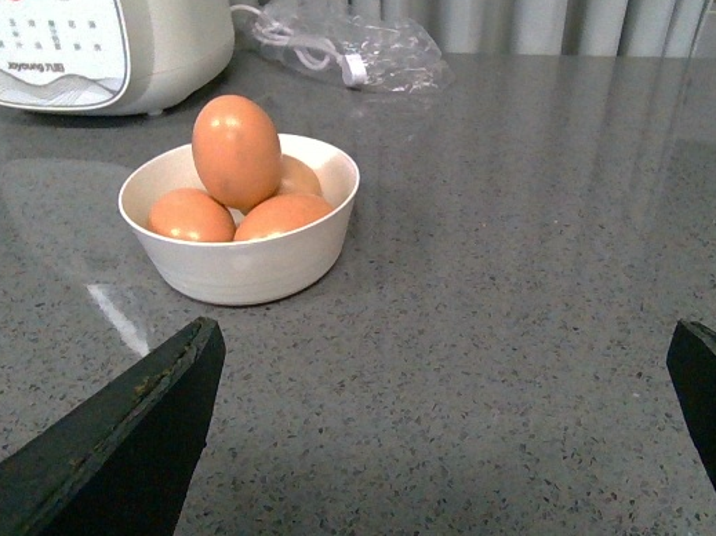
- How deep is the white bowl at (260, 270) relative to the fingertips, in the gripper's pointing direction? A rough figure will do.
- 12 centimetres
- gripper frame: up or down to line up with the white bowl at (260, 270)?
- Down
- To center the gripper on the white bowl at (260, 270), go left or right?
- Left
